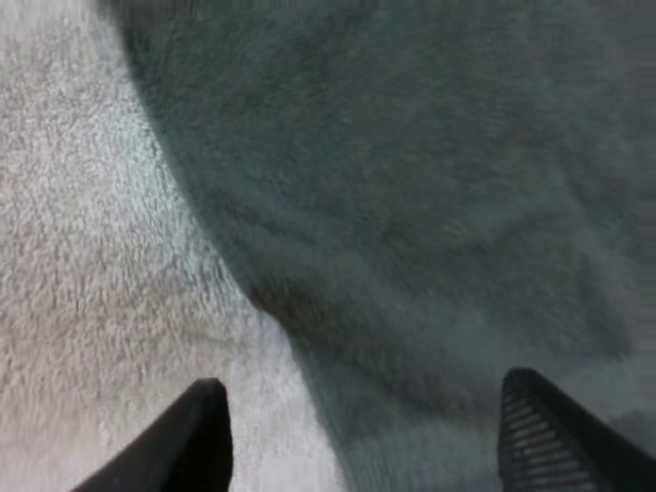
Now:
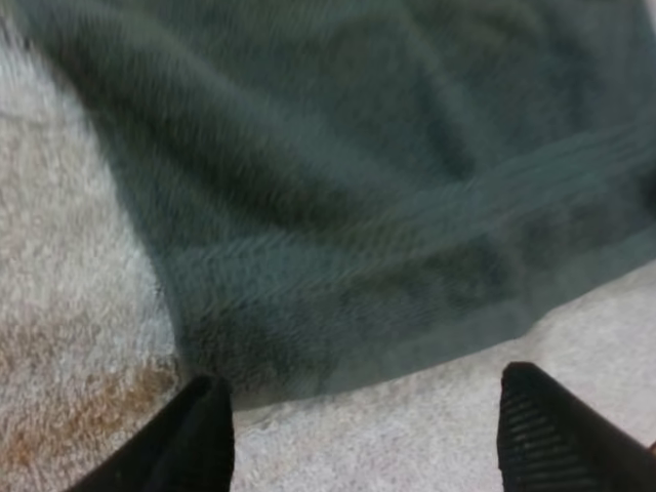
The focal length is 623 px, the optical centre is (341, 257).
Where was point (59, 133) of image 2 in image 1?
[260, 349]
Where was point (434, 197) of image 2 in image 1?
[586, 373]
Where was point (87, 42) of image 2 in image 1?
[285, 270]
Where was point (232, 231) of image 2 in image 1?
[401, 422]
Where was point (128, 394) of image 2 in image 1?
out of view
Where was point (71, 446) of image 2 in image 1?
out of view
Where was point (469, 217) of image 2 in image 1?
[621, 389]
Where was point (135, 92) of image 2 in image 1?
[323, 310]
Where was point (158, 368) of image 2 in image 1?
out of view
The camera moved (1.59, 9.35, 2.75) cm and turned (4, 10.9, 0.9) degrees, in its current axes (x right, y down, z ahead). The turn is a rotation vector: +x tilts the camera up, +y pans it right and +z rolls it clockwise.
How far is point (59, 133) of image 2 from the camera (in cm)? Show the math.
Same point in image 1: (260, 349)
Lens distortion: small
Without the rotation = (260, 349) rotated by (-4, -10.9, -0.9) degrees = (135, 402)
Parallax in y = 402 - 133 = 269 px
Pixels from centre = 402 - 257 = 145 px
Depth = (focal length · move down - pixels from centre · move ahead) / parallax = (623 · 9.35 - 145 · 2.75) / 269 = (5825.05 - 398.75) / 269 = 5426.3 / 269 = 20.2 cm
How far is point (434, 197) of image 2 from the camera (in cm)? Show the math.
Same point in image 1: (586, 373)
Lens distortion: small
Without the rotation = (586, 373) rotated by (-4, -10.9, -0.9) degrees = (462, 408)
Parallax in y = 408 - 197 = 211 px
Pixels from centre = 408 - 257 = 151 px
Depth = (focal length · move down - pixels from centre · move ahead) / parallax = (623 · 9.35 - 151 · 2.75) / 211 = (5825.05 - 415.25) / 211 = 5409.8 / 211 = 25.6 cm
